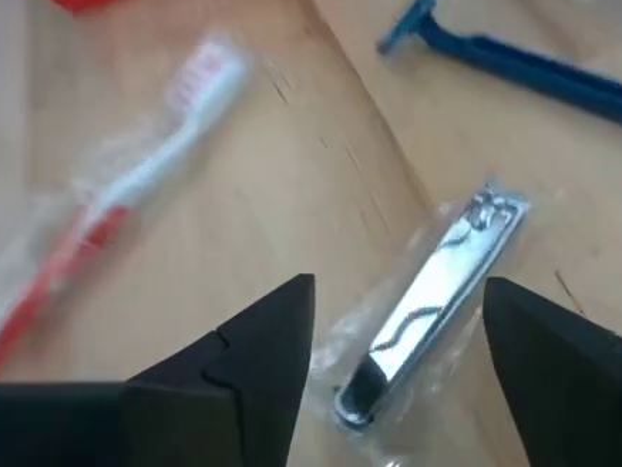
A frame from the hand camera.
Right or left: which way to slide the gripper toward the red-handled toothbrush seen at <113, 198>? Left, no doubt.
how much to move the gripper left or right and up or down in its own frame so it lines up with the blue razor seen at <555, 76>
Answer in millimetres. Move 54 mm to the right and 44 mm up.
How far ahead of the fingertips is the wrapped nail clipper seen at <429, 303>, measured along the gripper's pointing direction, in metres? Approximately 0.015 m.
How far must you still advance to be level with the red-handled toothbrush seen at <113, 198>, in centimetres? Approximately 5.5 cm.
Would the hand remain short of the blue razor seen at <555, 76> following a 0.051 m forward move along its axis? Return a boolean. True
